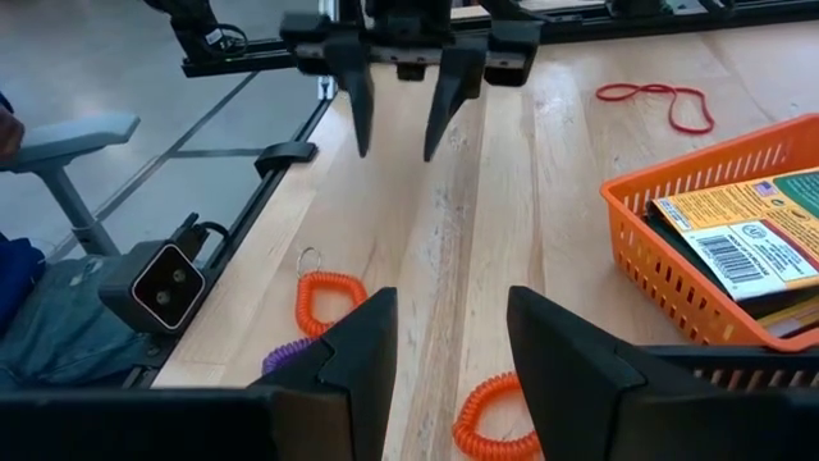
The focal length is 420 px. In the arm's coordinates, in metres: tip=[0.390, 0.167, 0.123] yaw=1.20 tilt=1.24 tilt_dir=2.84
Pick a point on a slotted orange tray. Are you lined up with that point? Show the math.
Slotted orange tray: pixel (774, 151)
Where the gripper would land if lowered straight down: below the image
Offset right in the image ≈ 0.204 m
Offset up in the image ≈ 0.159 m
Image right, in the arm's axes = (cos(yaw), sin(yaw)) = (cos(1.20), sin(1.20)) = (0.362, 0.932)
Image up, in the arm's axes = (-sin(yaw), cos(yaw)) = (-0.932, 0.362)
Move = offset right × image right + offset up × image up = 0.204 × (0.362, 0.932) + 0.159 × (-0.932, 0.362) = (-0.074, 0.248) m
New position = tip + move = (0.390, 0.167) + (-0.074, 0.248) = (0.316, 0.415) m
Distance to move = √((-0.074)² + 0.248²) = 0.259 m
Lined up (within 0.02 m)? 0.259 ≥ 0.02, so no
